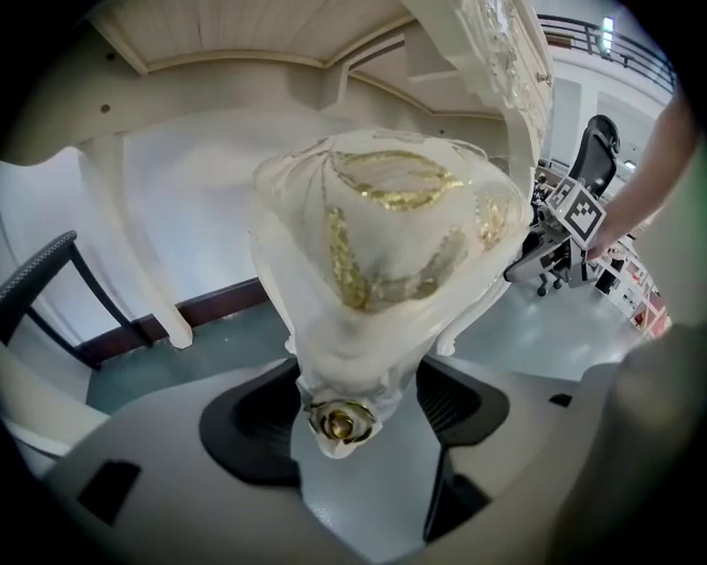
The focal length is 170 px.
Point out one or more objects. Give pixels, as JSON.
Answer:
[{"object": "stool", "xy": [387, 244]}]

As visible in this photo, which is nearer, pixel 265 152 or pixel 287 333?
pixel 265 152

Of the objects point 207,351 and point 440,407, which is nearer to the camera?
point 440,407

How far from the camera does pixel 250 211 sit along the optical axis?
14.34 inches

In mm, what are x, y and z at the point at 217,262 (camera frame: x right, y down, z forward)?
(-375, -54, 370)

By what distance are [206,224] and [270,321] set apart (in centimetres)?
31.8

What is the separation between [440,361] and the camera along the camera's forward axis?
0.069 m

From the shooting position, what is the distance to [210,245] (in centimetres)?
34.0

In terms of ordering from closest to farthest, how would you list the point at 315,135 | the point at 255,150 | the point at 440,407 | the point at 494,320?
1. the point at 440,407
2. the point at 255,150
3. the point at 315,135
4. the point at 494,320

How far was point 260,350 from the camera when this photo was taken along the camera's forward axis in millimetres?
390

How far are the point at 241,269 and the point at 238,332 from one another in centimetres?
18.4

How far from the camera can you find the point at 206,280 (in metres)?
0.370

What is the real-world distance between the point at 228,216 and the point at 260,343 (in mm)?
341

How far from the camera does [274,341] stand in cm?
41.8

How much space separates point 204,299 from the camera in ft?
1.249

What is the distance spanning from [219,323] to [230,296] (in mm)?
100

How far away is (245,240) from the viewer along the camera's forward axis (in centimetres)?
39.4

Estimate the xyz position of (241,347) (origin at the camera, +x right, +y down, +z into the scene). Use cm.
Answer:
(-31.6, 17.7, 38.6)
